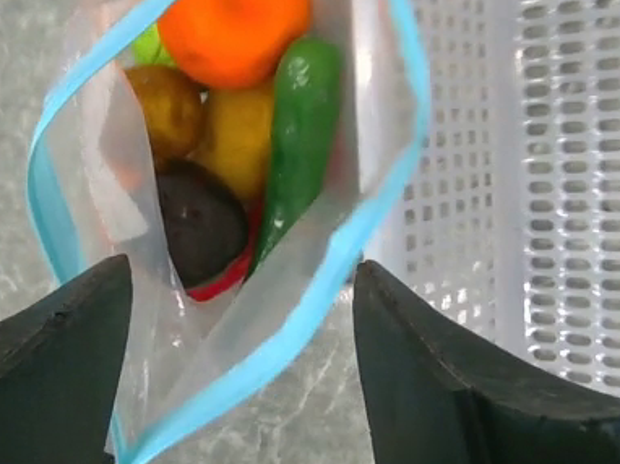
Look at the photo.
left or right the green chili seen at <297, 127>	right
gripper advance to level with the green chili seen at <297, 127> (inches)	5.5
